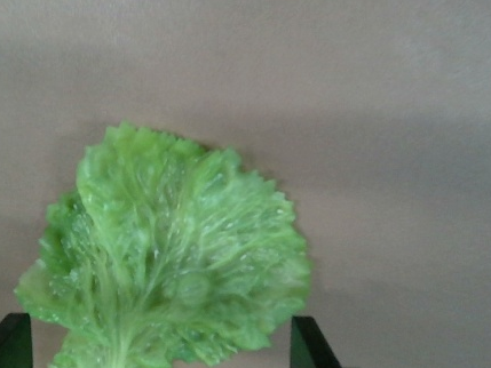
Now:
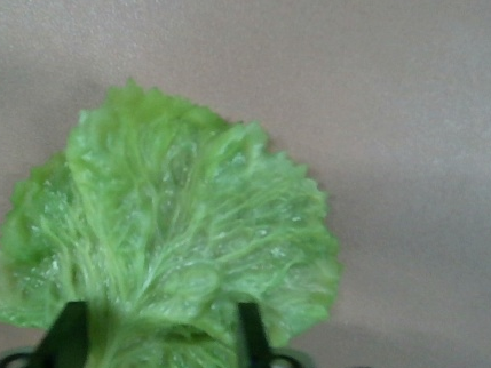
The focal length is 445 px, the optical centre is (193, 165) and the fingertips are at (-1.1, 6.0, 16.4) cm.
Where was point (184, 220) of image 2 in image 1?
[178, 234]
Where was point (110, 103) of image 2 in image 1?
[108, 139]
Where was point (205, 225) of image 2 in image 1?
[195, 238]
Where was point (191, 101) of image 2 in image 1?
[176, 133]
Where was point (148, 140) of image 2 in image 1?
[143, 169]
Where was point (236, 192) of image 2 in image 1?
[219, 207]
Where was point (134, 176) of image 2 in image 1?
[132, 199]
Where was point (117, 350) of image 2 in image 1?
[132, 339]
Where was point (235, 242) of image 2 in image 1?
[221, 251]
